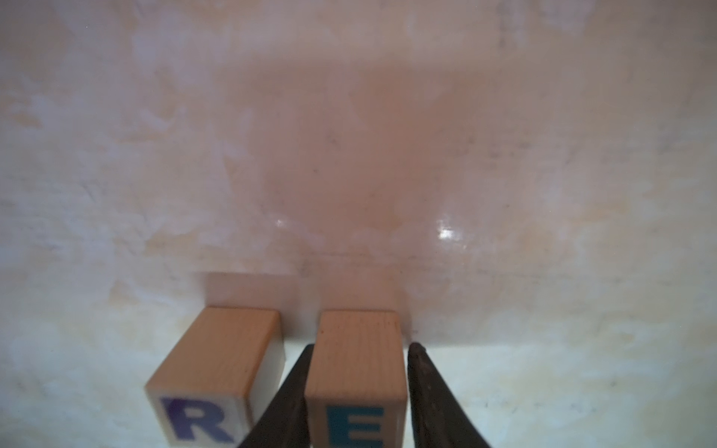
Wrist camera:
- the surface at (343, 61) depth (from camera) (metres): 0.065
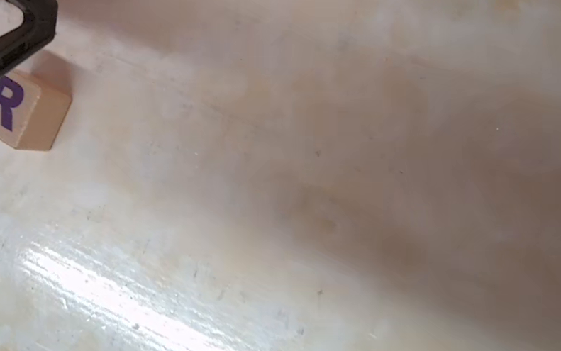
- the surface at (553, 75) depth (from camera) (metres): 0.215
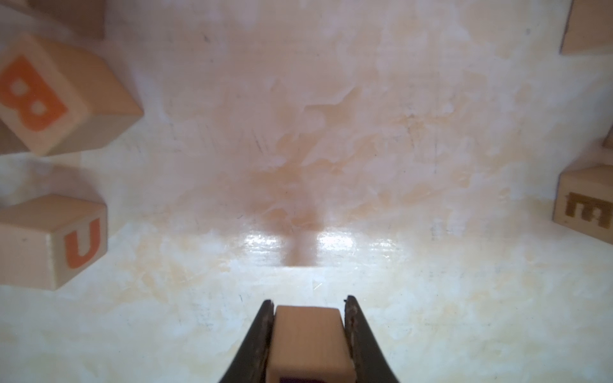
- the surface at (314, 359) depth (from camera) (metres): 0.068
